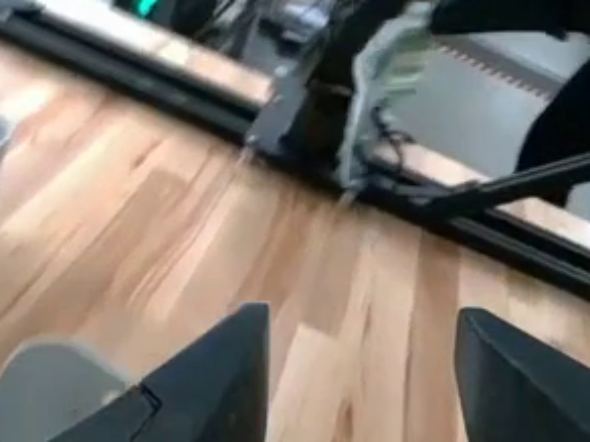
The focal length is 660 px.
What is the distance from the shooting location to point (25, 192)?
50.2 centimetres

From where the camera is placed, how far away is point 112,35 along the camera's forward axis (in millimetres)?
745

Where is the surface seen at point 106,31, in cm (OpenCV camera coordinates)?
(-21.4, -21.6, 75.1)

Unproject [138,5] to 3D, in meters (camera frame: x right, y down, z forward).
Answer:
(-0.484, -0.669, 2.043)

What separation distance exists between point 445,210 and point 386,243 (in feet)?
0.26

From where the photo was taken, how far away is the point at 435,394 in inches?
19.06

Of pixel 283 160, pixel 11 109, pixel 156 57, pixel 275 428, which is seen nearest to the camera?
pixel 275 428

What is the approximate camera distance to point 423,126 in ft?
9.65

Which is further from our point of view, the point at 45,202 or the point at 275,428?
the point at 45,202

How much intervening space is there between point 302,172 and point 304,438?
0.995 ft

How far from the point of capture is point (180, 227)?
21.08 inches

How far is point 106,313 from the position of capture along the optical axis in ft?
1.43

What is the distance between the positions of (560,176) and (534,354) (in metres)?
0.56

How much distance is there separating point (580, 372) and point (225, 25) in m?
2.52

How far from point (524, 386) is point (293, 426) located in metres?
0.36

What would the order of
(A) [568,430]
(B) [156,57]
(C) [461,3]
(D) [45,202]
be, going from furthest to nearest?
(B) [156,57]
(D) [45,202]
(C) [461,3]
(A) [568,430]

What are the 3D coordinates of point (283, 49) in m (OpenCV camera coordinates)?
(-0.045, -0.716, 2.747)

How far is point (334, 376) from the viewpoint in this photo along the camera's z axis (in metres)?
0.46

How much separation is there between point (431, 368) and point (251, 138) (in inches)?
11.14

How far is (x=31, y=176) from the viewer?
52.0 cm

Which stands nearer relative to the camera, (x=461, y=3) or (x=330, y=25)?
(x=461, y=3)

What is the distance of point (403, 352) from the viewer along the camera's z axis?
0.51 meters

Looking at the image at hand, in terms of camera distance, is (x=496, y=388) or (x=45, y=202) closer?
(x=496, y=388)
